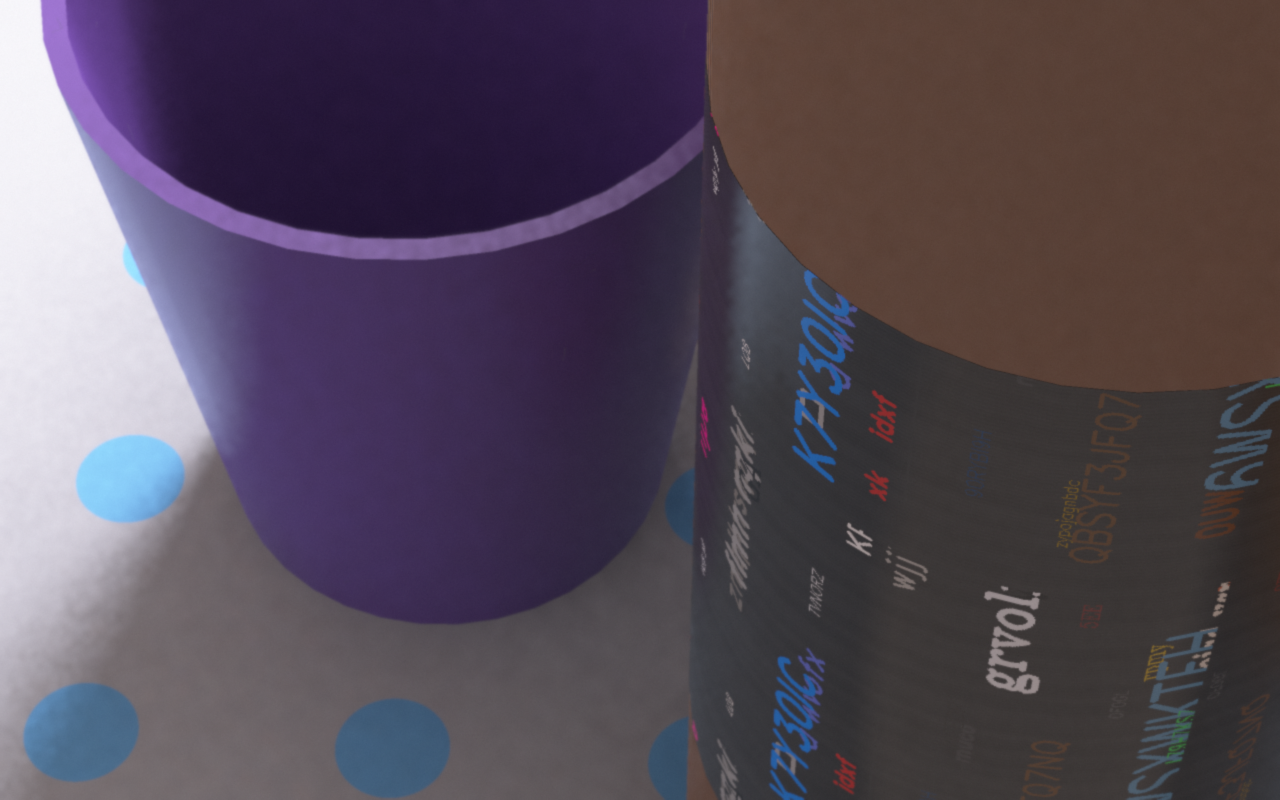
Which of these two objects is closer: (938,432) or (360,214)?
(938,432)

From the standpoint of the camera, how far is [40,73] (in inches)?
19.53

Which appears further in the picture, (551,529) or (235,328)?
(551,529)

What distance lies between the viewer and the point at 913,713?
31.8cm

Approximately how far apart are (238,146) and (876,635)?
0.506 ft

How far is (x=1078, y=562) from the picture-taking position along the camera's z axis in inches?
11.43

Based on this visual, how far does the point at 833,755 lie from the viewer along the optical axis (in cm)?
33.4

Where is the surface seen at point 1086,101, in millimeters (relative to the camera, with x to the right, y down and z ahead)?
(35, -23, 242)

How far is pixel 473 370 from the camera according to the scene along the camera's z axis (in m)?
0.372

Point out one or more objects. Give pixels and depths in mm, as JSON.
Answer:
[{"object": "cup", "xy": [413, 356], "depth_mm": 368}]

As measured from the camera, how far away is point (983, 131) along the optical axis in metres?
0.248

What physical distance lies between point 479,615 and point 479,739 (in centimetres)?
1.9

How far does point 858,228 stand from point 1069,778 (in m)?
0.081

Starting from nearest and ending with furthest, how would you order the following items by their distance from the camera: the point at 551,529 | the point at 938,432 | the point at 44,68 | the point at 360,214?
1. the point at 938,432
2. the point at 551,529
3. the point at 360,214
4. the point at 44,68

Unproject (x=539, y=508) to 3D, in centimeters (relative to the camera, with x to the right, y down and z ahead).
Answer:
(-1.3, 1.4, 40.9)

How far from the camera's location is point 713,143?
0.290 metres

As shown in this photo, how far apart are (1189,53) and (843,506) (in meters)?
0.074

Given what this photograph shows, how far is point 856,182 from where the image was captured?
10.35 inches
